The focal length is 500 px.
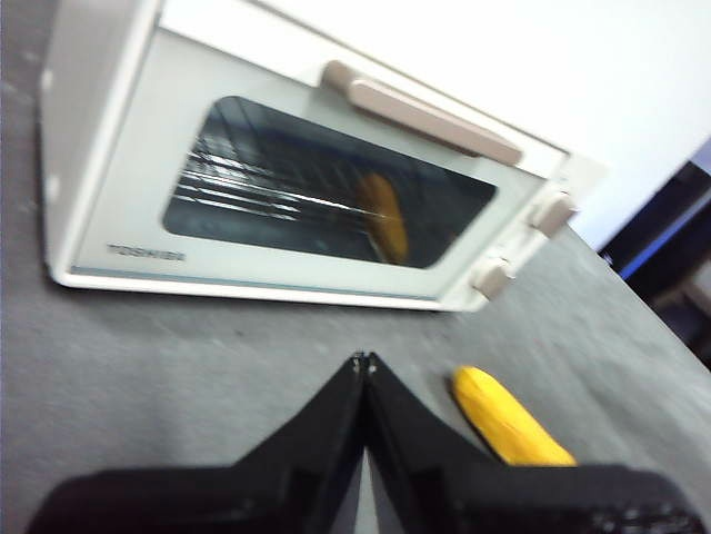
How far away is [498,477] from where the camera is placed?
5.5 cm

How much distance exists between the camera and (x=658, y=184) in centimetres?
151.0

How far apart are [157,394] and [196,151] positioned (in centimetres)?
13.5

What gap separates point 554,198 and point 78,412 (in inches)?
13.73

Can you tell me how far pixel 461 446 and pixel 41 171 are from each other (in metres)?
0.38

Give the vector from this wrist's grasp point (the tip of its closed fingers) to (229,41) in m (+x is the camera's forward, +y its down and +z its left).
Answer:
(0.088, -0.124, 0.057)

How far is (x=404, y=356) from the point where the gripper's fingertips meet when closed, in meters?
0.31

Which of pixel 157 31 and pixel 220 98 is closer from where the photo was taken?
pixel 157 31

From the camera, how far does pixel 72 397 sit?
0.836 feet

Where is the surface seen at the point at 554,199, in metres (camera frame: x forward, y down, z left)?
(0.397, -0.053, -0.150)

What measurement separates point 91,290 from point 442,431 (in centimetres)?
28.4

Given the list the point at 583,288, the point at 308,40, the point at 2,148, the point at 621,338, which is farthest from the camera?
the point at 583,288

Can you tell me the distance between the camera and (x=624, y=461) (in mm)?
498

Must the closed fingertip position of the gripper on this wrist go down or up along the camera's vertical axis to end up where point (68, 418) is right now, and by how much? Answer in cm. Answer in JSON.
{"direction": "down", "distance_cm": 4.4}

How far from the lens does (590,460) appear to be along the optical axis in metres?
0.47

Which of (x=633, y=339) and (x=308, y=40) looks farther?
(x=633, y=339)

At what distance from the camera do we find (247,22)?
209 mm

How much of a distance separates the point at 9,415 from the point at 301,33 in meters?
0.22

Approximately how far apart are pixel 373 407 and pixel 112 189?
0.20 meters

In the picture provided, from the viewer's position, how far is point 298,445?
84 mm

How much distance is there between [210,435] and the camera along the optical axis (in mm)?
280

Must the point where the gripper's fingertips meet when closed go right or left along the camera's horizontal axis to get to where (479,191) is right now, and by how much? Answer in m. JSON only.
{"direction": "right", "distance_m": 0.082}

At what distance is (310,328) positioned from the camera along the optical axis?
390 millimetres

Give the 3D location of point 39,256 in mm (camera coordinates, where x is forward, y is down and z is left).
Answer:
(305, -7, 195)

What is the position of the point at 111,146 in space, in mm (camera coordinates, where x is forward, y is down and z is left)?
(229, -55, 114)

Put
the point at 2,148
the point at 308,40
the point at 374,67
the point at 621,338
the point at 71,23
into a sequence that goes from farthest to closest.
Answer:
the point at 621,338 > the point at 2,148 > the point at 71,23 > the point at 374,67 > the point at 308,40

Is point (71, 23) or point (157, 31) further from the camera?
point (71, 23)
